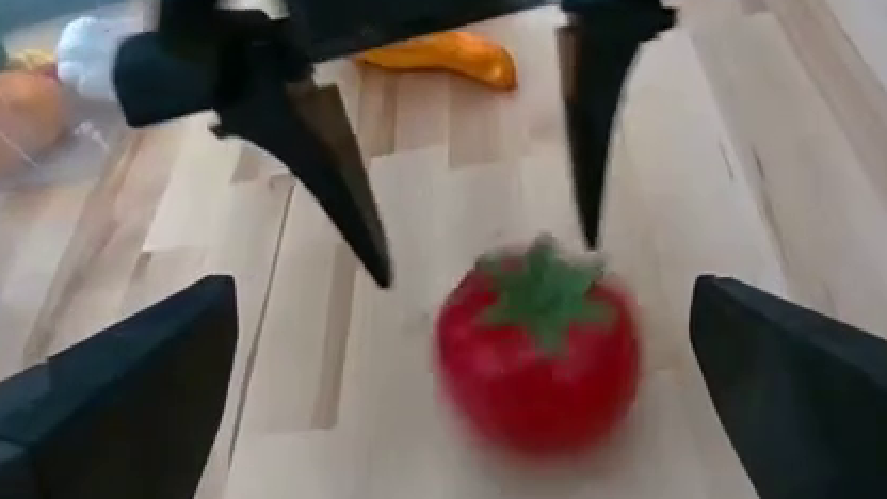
- For a straight-on approach to the tomato at (538, 355), what lateral and vertical repositioning does the gripper need first in cm?
- Right 2.9 cm / down 6.2 cm.
- What distance is the yellow-orange round fruit at (3, 116) from the robot's fingertips in cm?
- 39.9 cm.
- Given the gripper's current pointing direction, how far ahead of the fingertips is the tomato at (538, 355) in cm?
- 7.9 cm.
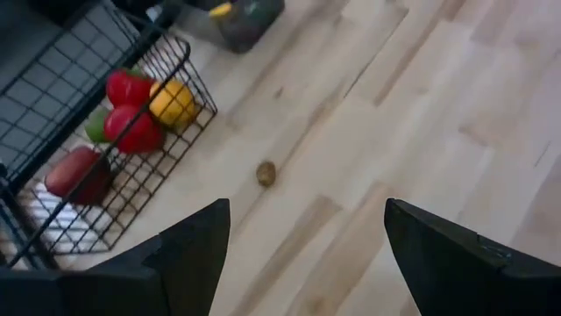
- What distance is the dark red apple at (71, 169) from the robot's fingertips in cm?
- 37.0 cm.
- Given the gripper's current pointing direction, how far ahead of the fingertips is the small brown fruit at (266, 174) in cm?
- 21.4 cm.
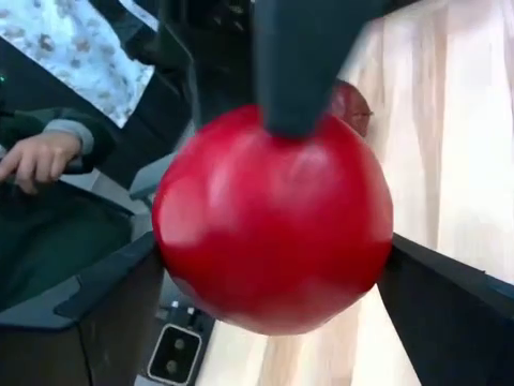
- What distance is the red tomato at (273, 208) from the robot's fingertips in cm?
- 3.5 cm.
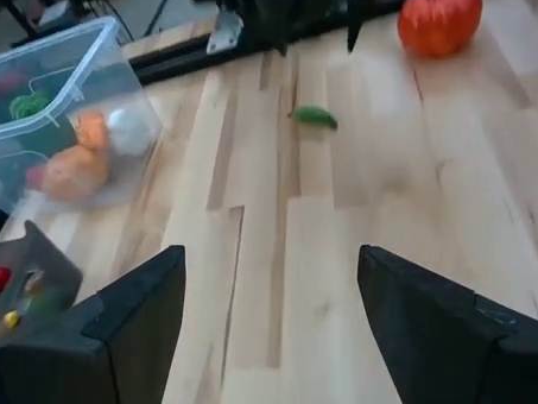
- What distance is the green fruit at (310, 114) from the robot's fingertips in cm?
- 33.4 cm.
